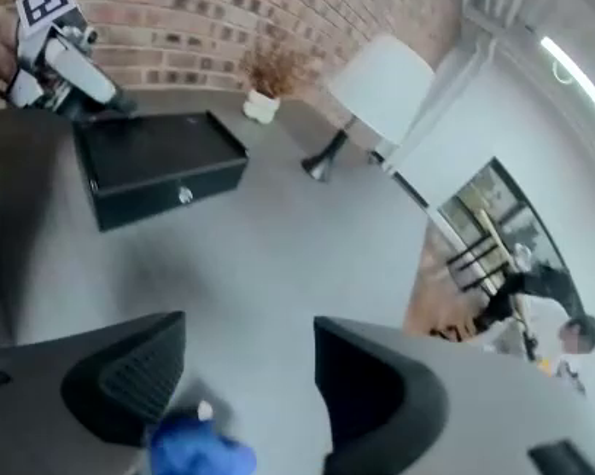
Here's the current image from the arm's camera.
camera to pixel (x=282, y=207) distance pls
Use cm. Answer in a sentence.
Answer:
Pixel (x=282, y=207) sits 44.0 centimetres from the camera.
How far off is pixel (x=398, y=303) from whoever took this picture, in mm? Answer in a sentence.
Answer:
The estimated depth of pixel (x=398, y=303) from the camera is 473 millimetres.
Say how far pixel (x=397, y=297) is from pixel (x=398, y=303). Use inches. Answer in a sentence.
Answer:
The 3D distance between pixel (x=397, y=297) and pixel (x=398, y=303) comes to 0.5 inches.
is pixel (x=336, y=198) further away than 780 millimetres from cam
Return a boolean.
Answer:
false
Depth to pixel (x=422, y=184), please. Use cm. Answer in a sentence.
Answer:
Seen from the camera, pixel (x=422, y=184) lies at a depth of 319.9 centimetres.
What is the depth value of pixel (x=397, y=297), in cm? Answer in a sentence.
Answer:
In camera coordinates, pixel (x=397, y=297) has a depth of 48.1 centimetres.
